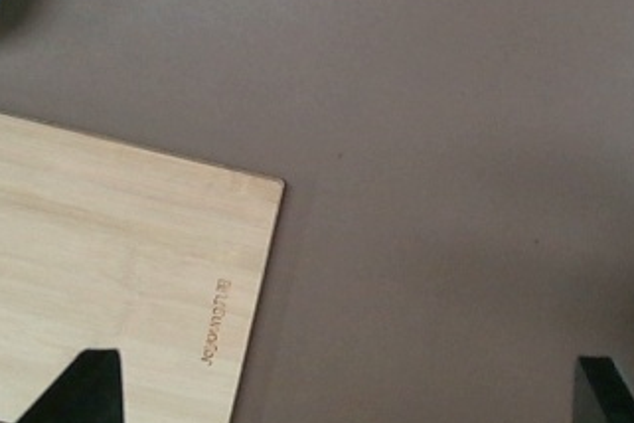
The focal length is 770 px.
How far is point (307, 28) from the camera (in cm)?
58.5
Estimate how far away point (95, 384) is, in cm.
13.7
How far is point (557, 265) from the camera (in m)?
0.600
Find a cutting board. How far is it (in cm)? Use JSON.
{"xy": [68, 244], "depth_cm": 58.7}
